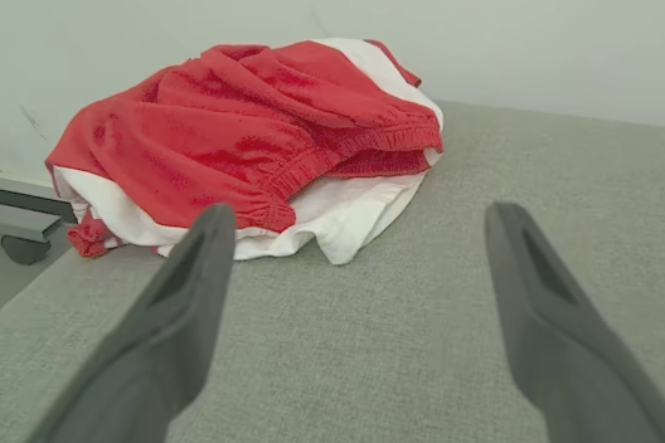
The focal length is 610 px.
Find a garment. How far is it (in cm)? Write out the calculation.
Location: (280, 131)
Edge pixels: (53, 151), (440, 151)
Size in the image = 440 - 53 = 387 px
Actual size ≈ 23.9 cm
Depth = focal length * actual size / size in the image = 610 * 23.9 / 387 = 37.7 cm
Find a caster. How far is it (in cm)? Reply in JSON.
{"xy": [28, 251], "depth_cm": 84.6}
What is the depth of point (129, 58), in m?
0.794
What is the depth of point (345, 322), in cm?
29.0
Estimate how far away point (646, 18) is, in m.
0.599
